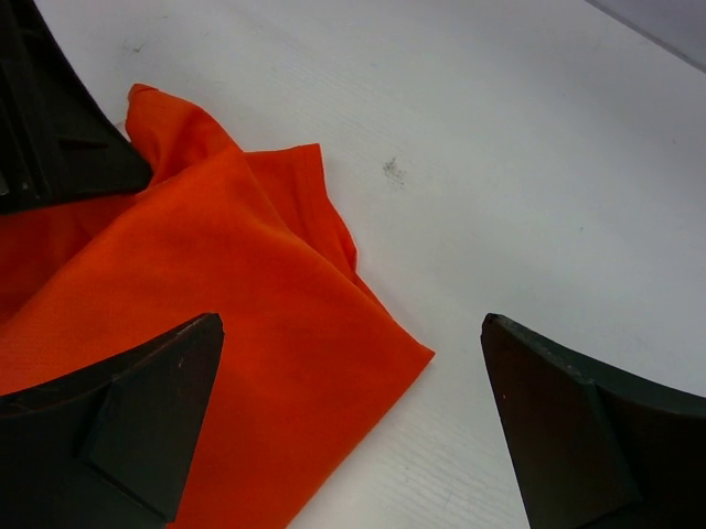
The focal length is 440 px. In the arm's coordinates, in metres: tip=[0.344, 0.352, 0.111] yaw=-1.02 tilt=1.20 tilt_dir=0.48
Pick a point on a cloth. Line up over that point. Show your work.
Cloth: at (234, 234)
Going straight down, the gripper lands at: (323, 355)
Error right in the image ≈ -0.048 m
Error up in the image ≈ 0.054 m
Image right, in the arm's axes = (cos(yaw), sin(yaw)) = (cos(-1.02), sin(-1.02)) = (0.523, -0.852)
Image up, in the arm's axes = (-sin(yaw), cos(yaw)) = (0.852, 0.523)
Move = error right * image right + error up * image up = -0.048 * (0.523, -0.852) + 0.054 * (0.852, 0.523) = (0.021, 0.069) m
New position = tip + move = (0.344, 0.352) + (0.021, 0.069) = (0.365, 0.421) m
Length of the move = sqrt(0.021^2 + 0.069^2) = 0.072 m
Lined up to begin with (within 0.02 m)? 0.072 >= 0.02, so no
